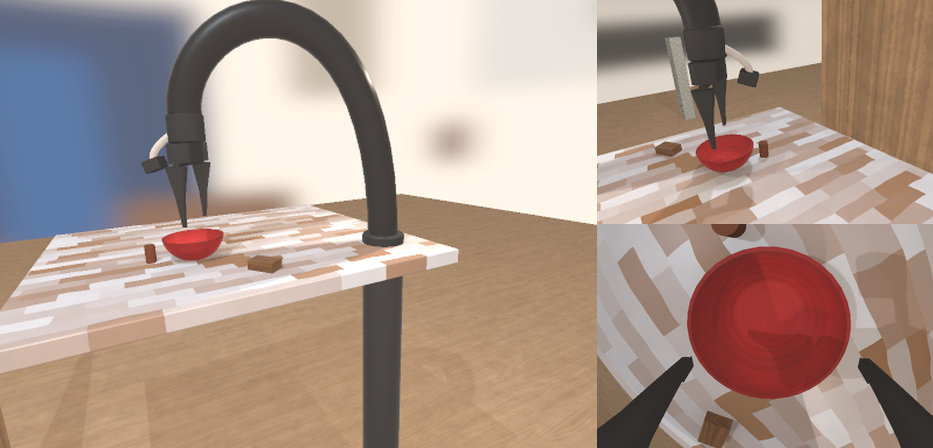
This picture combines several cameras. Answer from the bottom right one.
Alignment to the block at column 715, row 430, two components please: lateral and vertical. -> 7.6cm to the left / 13.9cm down.
would 3.1cm of forward travel leave the gripper short of the block at column 715, row 430 -> Yes.
How far are the gripper fingertips from the bowl at column 769, row 322? -> 7.1cm.
